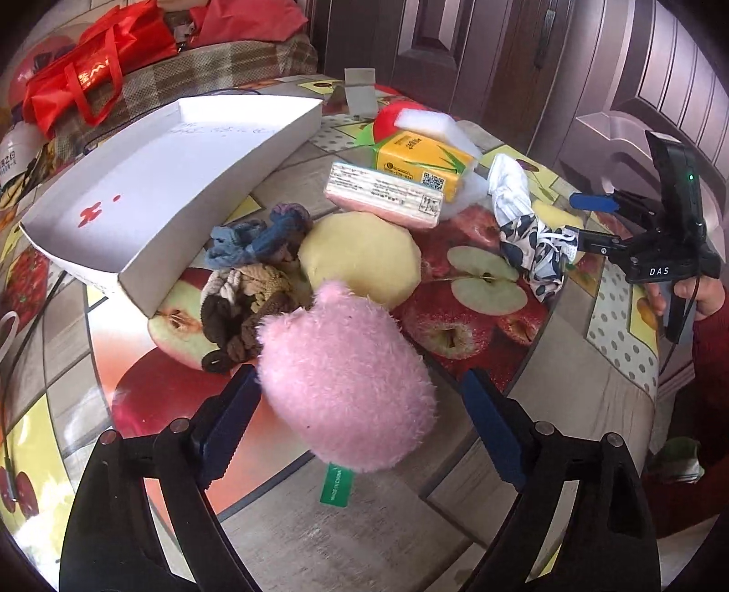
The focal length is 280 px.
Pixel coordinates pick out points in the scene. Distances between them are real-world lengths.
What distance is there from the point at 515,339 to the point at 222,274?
171 mm

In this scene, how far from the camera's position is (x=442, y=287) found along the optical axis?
0.171 metres

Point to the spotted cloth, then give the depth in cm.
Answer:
(530, 247), 16.7 cm

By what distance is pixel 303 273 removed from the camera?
143mm

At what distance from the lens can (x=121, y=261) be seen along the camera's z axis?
14.8 centimetres

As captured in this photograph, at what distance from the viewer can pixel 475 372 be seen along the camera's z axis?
9.8 cm

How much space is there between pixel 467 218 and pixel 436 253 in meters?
0.063

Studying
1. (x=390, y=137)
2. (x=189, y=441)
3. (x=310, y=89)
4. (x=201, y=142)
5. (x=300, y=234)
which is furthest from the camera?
(x=310, y=89)

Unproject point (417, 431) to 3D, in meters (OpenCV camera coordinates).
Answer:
(0.020, 0.047, 0.090)

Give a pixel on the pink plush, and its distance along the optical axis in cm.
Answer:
(346, 378), 9.0 cm

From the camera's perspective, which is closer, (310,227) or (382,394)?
(382,394)

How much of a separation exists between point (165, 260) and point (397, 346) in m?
0.137

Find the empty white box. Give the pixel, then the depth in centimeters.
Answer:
[168, 173], 21.7 centimeters

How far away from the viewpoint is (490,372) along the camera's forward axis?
13.9cm

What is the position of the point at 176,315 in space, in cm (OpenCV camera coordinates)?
(-10.6, 1.0, 13.6)

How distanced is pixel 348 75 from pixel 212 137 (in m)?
0.211

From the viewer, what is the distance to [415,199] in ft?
0.508

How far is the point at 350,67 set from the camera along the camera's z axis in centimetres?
66.3

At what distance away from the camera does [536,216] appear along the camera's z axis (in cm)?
17.4

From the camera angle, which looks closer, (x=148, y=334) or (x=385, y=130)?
(x=148, y=334)
